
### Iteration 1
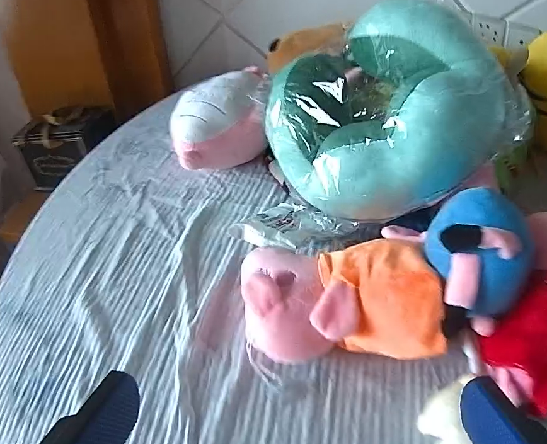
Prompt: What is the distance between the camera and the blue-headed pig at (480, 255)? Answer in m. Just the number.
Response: 0.252

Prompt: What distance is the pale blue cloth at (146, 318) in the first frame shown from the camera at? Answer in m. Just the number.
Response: 0.382


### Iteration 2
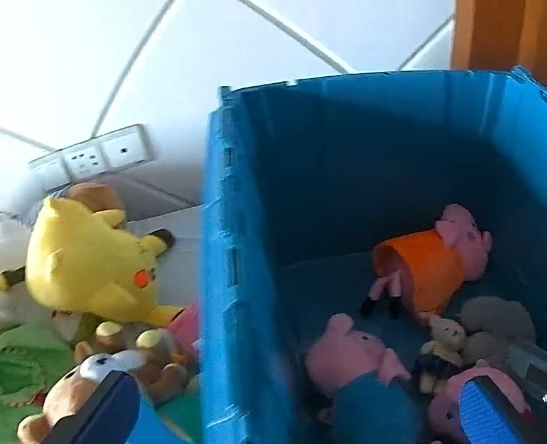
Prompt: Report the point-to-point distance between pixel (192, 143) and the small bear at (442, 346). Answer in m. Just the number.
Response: 0.566

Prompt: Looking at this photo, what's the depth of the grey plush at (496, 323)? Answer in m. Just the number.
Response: 0.417

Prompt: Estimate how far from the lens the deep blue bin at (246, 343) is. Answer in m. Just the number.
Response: 0.193

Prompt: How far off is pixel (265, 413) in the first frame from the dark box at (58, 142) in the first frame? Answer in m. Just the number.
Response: 0.755

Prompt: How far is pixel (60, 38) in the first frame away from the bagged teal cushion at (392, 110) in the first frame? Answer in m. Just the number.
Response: 0.790


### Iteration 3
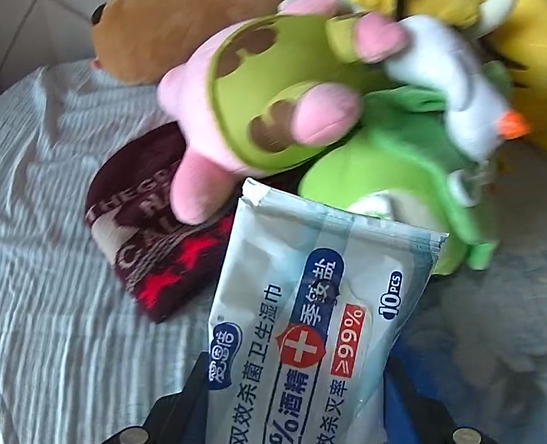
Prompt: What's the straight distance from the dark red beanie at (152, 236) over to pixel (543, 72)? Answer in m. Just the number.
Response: 0.392

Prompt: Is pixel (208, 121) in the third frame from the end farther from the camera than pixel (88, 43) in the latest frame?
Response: no

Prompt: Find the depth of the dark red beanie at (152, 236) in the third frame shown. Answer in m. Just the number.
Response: 0.290

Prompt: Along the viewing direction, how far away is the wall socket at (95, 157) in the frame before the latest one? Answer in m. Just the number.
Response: 0.696

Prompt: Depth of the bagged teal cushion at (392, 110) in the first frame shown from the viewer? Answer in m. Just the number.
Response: 0.336

